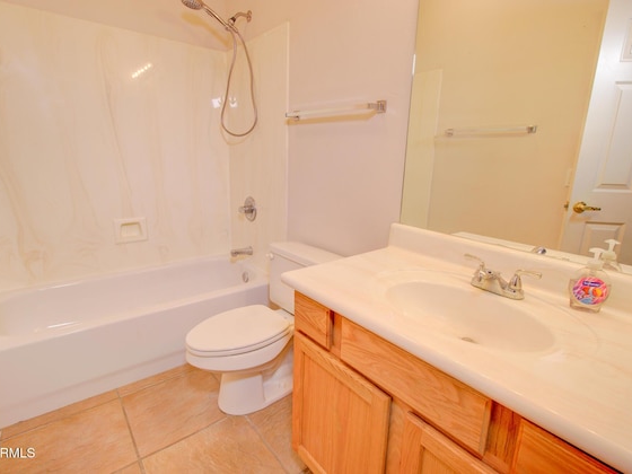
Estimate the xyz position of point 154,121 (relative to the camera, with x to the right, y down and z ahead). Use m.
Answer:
(-1.05, -0.75, 2.08)

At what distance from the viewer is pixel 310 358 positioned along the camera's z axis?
1.01 metres

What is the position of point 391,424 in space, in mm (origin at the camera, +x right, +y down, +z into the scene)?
(184, 460, 780)

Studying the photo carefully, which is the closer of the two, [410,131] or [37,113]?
[410,131]

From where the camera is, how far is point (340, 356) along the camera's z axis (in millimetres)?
900

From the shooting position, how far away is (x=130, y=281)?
83.3 inches

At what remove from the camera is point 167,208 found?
2248 mm

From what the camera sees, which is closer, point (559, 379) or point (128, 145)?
point (559, 379)

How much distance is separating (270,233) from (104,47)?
1.43m

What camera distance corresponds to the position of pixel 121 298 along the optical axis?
2093 millimetres

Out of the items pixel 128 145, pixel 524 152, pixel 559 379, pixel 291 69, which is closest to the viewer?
pixel 559 379

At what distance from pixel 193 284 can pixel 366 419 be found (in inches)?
73.6

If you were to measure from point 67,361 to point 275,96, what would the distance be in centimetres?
170

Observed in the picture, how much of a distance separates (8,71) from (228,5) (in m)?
1.32

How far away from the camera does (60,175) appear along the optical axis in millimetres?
1843

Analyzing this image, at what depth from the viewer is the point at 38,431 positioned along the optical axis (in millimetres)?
1383

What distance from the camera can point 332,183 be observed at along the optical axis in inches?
62.6

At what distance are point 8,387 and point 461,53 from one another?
2235 millimetres

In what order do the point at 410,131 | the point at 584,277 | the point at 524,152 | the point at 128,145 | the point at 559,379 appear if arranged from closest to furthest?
the point at 559,379
the point at 584,277
the point at 524,152
the point at 410,131
the point at 128,145

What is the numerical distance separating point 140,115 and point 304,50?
1.14m

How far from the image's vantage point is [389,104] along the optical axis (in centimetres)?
129

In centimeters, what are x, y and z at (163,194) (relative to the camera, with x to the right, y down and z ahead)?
(-106, -29, 221)

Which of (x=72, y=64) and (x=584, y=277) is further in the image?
(x=72, y=64)
